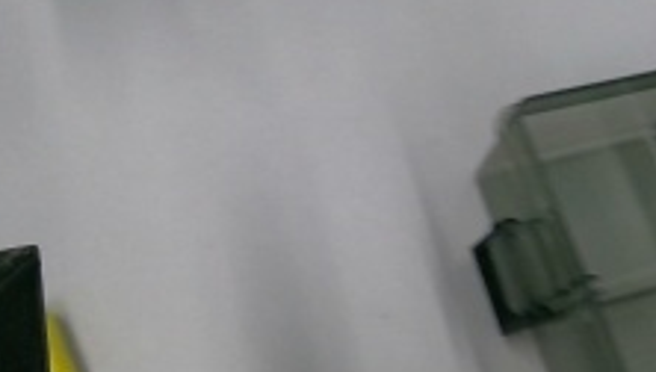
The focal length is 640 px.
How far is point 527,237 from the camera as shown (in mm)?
160

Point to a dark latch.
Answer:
(524, 273)

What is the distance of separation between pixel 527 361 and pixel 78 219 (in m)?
0.138

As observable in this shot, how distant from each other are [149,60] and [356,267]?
0.097 m

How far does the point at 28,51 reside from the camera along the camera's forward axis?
0.210m

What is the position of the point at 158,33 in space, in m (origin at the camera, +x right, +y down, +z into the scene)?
(-0.057, -0.051, 0.216)

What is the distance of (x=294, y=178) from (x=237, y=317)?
0.152 ft

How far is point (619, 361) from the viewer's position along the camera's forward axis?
0.463 ft

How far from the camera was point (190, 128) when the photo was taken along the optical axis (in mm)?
204

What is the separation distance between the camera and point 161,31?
21.7 cm

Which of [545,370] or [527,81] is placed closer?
[545,370]

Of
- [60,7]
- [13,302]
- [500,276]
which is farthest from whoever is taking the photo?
[60,7]

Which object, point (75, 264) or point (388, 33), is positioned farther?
point (388, 33)

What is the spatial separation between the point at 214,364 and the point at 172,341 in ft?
0.045

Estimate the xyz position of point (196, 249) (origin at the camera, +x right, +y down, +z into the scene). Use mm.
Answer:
(-39, 19, 189)

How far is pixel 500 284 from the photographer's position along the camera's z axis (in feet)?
0.571

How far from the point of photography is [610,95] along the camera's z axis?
0.567ft

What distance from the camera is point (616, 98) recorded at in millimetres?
176
